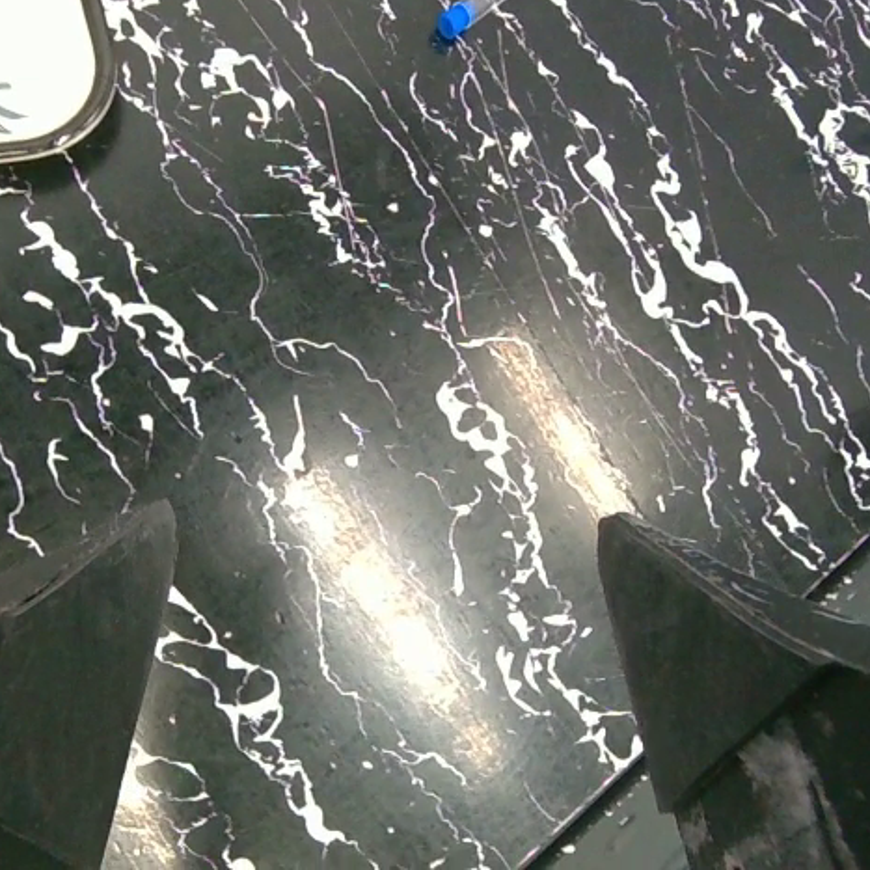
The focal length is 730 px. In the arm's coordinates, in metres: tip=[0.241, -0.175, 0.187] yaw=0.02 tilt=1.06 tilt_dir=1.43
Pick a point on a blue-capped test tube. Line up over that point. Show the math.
Blue-capped test tube: pixel (464, 8)
Spot straight below the gripper: (279, 540)
Error right in the picture ≈ 0.079 m
Error up in the picture ≈ 0.270 m
Picture right, in the arm's axes = (cos(yaw), sin(yaw)) = (cos(0.02), sin(0.02)) = (1.000, 0.020)
Picture up, in the arm's axes = (-sin(yaw), cos(yaw)) = (-0.020, 1.000)
Move = error right × picture right + error up × picture up = 0.079 × (1.000, 0.020) + 0.270 × (-0.020, 1.000) = (0.074, 0.272) m
Target = tip + move = (0.241, -0.175) + (0.074, 0.272) = (0.315, 0.097) m
Distance to move = √(0.074² + 0.272²) = 0.282 m
Lined up already (within 0.02 m)? 0.282 ≥ 0.02, so no
